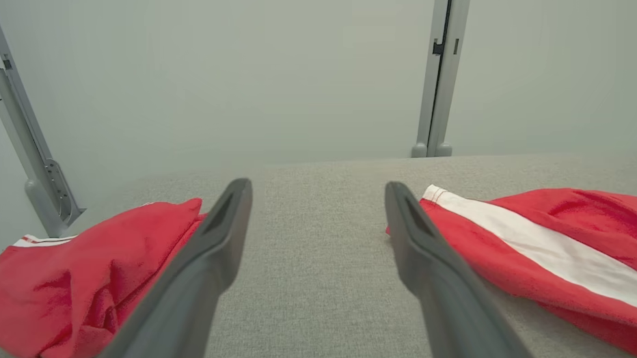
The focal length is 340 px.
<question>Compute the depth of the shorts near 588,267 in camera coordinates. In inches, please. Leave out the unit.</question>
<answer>10.5</answer>
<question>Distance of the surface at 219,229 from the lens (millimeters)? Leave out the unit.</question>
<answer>84</answer>
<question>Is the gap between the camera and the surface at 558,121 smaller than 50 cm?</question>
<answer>No</answer>
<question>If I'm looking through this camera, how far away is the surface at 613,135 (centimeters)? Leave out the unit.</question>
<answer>90.2</answer>
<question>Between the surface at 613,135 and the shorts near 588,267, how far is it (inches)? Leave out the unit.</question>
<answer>34.8</answer>
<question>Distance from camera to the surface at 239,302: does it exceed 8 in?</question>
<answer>Yes</answer>
